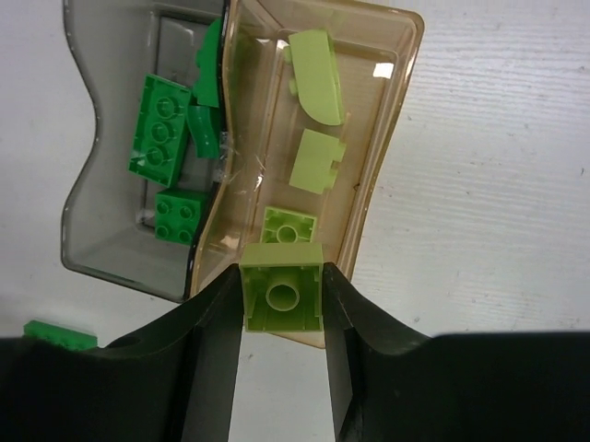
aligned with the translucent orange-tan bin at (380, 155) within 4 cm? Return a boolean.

False

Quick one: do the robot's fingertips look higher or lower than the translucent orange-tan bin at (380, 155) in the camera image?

Lower

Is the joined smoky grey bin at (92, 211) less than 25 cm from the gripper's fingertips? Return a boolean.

True

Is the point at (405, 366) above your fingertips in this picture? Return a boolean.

False

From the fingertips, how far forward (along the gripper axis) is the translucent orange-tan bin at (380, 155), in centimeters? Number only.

9.0

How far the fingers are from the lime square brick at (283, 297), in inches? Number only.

0.5

